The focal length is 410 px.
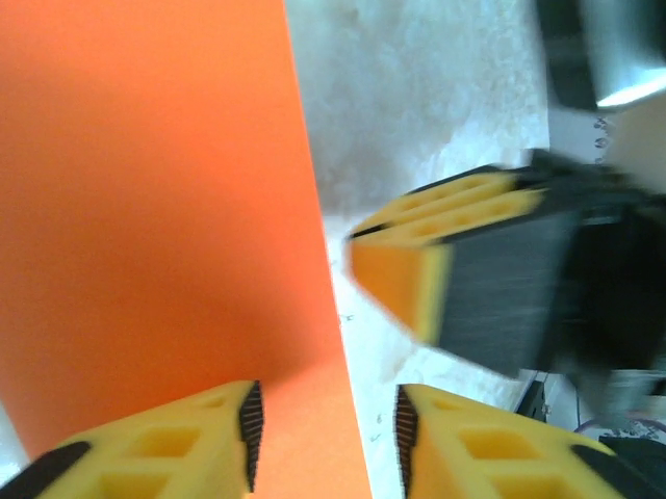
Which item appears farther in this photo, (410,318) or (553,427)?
(410,318)

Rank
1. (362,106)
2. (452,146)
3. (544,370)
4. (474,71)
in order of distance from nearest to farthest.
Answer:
(544,370) < (362,106) < (452,146) < (474,71)

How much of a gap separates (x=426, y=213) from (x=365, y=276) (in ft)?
0.104

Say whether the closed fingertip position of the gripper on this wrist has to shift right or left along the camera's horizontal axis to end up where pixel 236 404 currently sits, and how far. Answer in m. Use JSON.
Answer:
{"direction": "left", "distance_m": 0.018}

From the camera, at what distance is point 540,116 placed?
47.1cm

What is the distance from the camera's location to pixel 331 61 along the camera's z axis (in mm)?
195

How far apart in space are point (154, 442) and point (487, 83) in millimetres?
367

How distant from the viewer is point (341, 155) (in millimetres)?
202

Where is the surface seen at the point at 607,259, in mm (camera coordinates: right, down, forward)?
(83, 2, 119)

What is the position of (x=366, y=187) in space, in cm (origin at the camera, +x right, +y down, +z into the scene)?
(2.2, -3.5, 21.9)

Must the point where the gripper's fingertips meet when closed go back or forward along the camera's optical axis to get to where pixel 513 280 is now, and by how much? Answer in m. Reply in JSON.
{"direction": "forward", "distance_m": 0.024}

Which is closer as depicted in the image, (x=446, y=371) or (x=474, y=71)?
(x=446, y=371)

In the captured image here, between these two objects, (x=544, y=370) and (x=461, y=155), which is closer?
(x=544, y=370)

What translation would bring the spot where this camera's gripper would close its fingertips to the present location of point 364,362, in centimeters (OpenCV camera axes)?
(2.0, 2.5, 12.7)

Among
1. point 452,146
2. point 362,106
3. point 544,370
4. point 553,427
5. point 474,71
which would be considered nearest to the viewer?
point 553,427

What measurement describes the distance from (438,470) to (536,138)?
48.0 cm

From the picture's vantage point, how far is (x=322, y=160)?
192 mm

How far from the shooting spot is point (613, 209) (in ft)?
0.370

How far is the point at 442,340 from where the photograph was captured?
129mm

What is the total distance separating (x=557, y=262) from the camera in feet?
0.379

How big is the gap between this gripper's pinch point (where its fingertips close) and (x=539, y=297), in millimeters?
70

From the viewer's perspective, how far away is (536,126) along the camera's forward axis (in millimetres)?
458

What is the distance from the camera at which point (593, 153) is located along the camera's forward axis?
546 mm

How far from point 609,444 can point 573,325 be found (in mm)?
317

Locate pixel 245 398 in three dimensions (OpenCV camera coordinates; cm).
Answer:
(-1.6, 2.9, 8.1)
